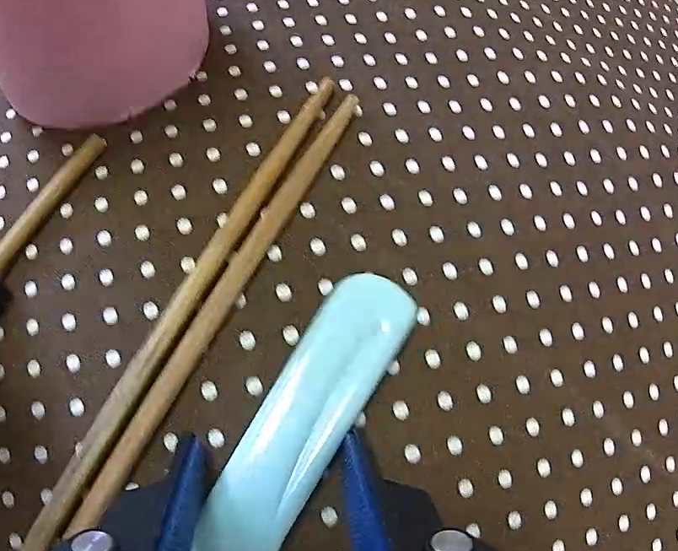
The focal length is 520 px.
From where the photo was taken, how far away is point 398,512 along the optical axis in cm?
8.5

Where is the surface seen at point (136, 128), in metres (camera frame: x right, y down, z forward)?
(-0.059, -0.045, 0.142)

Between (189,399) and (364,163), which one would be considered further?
(364,163)

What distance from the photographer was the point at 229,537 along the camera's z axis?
0.098 m

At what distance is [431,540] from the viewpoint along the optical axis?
0.076 meters

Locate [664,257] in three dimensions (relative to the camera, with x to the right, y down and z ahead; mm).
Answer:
(108, -8, 149)

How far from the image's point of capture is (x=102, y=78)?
12.8 cm

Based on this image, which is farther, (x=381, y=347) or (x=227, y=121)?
(x=227, y=121)

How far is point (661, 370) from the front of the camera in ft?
0.434

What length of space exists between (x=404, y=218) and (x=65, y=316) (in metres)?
0.092

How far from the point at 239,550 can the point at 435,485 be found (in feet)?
0.153

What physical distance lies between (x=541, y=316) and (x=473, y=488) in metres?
0.049

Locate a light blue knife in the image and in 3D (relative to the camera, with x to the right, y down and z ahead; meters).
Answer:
(312, 404), at (-0.006, 0.028, 0.111)

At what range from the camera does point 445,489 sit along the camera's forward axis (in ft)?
0.368

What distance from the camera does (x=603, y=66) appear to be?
186mm

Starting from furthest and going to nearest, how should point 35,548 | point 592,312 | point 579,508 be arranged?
1. point 592,312
2. point 579,508
3. point 35,548

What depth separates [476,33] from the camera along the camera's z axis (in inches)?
7.00

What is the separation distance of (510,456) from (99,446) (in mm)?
97
